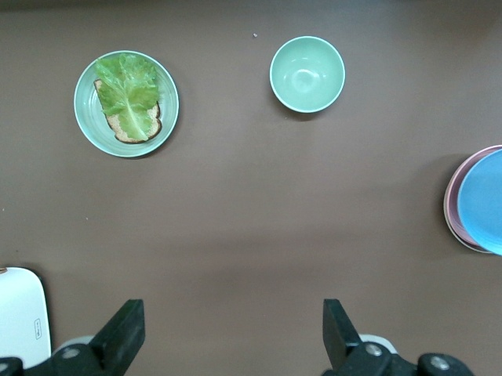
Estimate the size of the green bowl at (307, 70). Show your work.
True span ≈ 13.6 cm
Opposite edges: (307, 36), (307, 112)
Span in pixels = 112 - 36 = 76 px
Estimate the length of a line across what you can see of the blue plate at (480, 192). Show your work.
True span ≈ 15.6 cm
Opposite edges: (479, 160), (479, 244)
Span in pixels = 244 - 160 = 84 px
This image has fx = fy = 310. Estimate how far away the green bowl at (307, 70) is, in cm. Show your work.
Depth = focal length · true span / span in pixels = 310 · 13.6 / 76 = 55.5 cm
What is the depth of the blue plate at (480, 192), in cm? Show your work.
Depth = focal length · true span / span in pixels = 310 · 15.6 / 84 = 57.6 cm
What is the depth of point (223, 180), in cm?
60.7
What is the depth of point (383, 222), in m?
0.611
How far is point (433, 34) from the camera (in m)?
0.586
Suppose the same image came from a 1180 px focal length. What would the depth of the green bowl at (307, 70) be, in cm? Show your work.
Depth = focal length · true span / span in pixels = 1180 · 13.6 / 76 = 211.2 cm
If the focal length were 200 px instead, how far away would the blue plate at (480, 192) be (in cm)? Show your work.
Depth = focal length · true span / span in pixels = 200 · 15.6 / 84 = 37.1 cm
